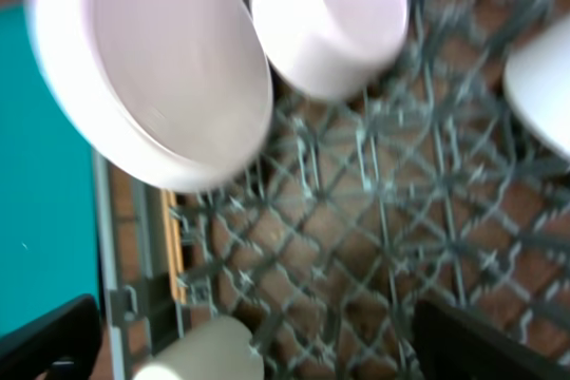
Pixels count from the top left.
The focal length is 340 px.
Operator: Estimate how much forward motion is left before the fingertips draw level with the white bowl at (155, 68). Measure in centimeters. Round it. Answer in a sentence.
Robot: I'd say 14cm.
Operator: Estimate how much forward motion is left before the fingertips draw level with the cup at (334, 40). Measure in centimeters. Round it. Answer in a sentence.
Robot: I'd say 16cm.
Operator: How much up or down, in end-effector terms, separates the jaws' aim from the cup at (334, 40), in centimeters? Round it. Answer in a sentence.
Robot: The cup at (334, 40) is 7cm up.
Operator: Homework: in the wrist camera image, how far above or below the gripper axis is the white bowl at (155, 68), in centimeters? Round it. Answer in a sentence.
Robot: I'd say 5cm up.
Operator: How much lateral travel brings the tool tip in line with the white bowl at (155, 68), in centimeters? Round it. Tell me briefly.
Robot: Something like 6cm to the left.
